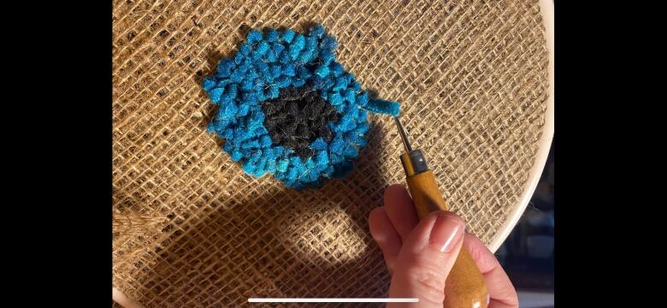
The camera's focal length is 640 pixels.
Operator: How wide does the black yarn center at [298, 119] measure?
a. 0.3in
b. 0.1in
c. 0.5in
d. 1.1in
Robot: d
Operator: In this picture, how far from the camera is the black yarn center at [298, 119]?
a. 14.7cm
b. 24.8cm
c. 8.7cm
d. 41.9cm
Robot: b
